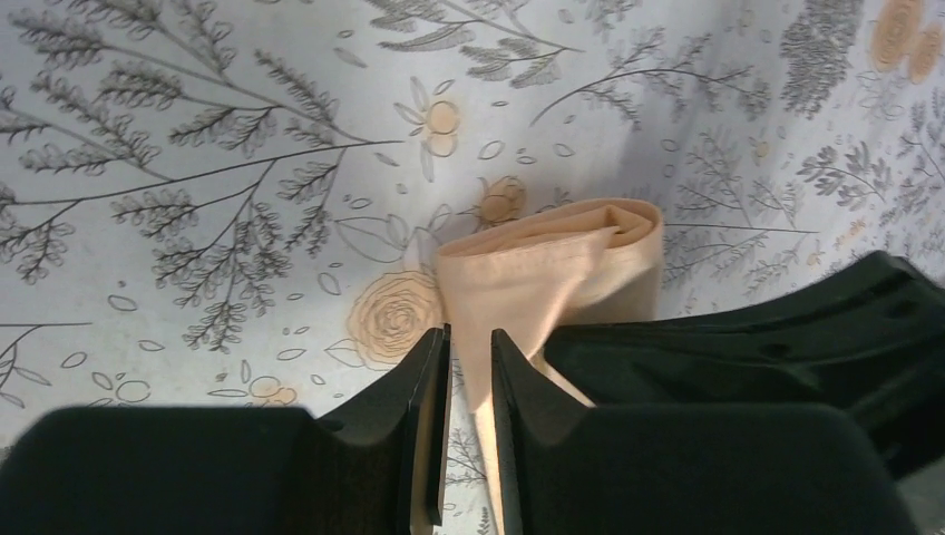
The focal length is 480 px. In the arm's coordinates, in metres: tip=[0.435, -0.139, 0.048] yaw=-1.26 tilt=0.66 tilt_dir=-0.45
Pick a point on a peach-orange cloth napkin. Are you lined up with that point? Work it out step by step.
Peach-orange cloth napkin: at (562, 268)
Going straight down, the gripper lands at: (426, 291)
Gap right in the image ≈ 0.038 m
Gap up in the image ≈ 0.013 m
Image right, in the arm's axes = (cos(yaw), sin(yaw)) = (cos(-1.26), sin(-1.26)) = (0.306, -0.952)
Image up, in the arm's axes = (-sin(yaw), cos(yaw)) = (0.952, 0.306)
Move = gap right * image right + gap up * image up = 0.038 * (0.306, -0.952) + 0.013 * (0.952, 0.306) = (0.024, -0.032) m
New position = tip + move = (0.435, -0.139) + (0.024, -0.032) = (0.459, -0.171) m
Length of the move = sqrt(0.024^2 + (-0.032)^2) = 0.040 m
Lined up (within 0.02 m)? 0.040 >= 0.02, so no
